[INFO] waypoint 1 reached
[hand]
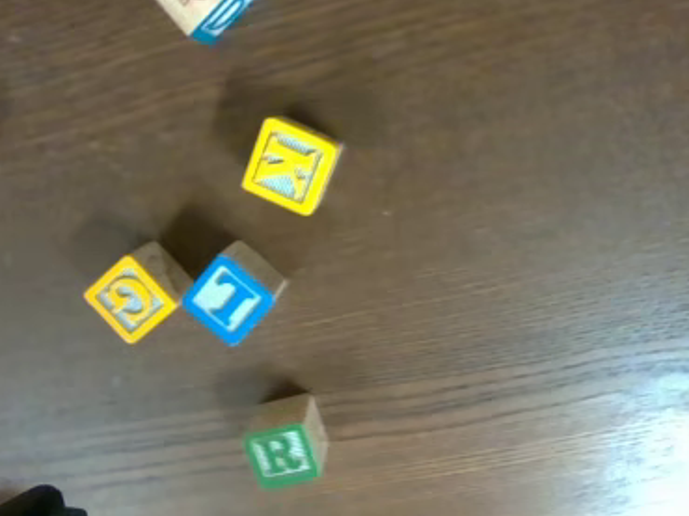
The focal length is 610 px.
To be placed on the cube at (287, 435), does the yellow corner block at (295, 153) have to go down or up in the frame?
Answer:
down
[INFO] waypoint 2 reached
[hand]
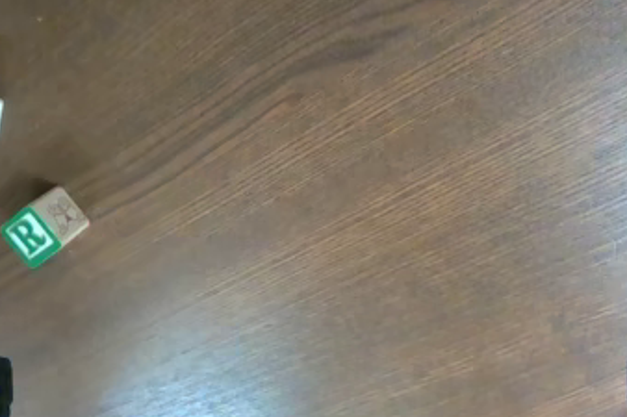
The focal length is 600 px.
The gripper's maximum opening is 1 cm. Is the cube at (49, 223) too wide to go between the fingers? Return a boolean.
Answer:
true
